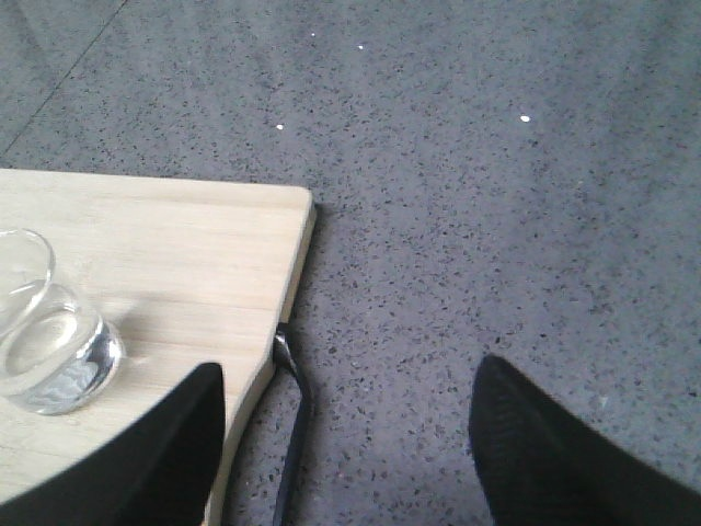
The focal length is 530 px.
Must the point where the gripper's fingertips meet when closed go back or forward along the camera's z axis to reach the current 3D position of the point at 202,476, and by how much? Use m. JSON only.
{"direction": "back", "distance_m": 0.022}

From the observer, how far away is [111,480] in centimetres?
7.1

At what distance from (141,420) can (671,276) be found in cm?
24.6

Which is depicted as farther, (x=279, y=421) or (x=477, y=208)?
(x=477, y=208)

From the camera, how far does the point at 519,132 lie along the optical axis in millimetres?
328

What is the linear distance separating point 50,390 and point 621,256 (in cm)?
25.7

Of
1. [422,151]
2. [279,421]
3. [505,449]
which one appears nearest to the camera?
[505,449]

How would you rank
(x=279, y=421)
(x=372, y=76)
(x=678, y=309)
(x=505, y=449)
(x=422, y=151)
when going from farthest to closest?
(x=372, y=76), (x=422, y=151), (x=678, y=309), (x=279, y=421), (x=505, y=449)

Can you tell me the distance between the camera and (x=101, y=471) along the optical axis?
0.241 feet

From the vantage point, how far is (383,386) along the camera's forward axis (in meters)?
0.227

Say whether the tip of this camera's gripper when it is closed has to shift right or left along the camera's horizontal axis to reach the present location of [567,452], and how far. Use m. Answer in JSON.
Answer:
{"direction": "right", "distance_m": 0.030}

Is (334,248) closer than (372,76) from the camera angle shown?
Yes

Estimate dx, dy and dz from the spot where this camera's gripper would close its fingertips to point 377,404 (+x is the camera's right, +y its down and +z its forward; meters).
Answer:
(0.009, 0.031, 0.104)

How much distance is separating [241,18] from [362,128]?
185mm

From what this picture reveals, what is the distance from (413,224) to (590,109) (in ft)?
0.485

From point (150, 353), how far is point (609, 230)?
8.91 inches

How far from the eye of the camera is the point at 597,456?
76 millimetres

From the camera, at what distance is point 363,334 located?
24.4cm

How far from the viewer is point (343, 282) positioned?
0.264 meters

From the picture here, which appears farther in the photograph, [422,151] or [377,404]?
[422,151]

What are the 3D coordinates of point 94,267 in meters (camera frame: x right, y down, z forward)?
(-0.124, 0.008, 0.259)

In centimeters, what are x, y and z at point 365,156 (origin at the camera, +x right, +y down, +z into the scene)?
(0.6, -5.7, 32.4)

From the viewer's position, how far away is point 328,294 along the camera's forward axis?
0.852 ft

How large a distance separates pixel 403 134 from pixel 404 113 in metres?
0.021

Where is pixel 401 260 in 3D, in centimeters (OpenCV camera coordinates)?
(2.4, 0.5, 27.0)

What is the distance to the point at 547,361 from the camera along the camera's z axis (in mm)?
229

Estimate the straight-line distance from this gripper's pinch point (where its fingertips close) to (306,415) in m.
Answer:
0.104
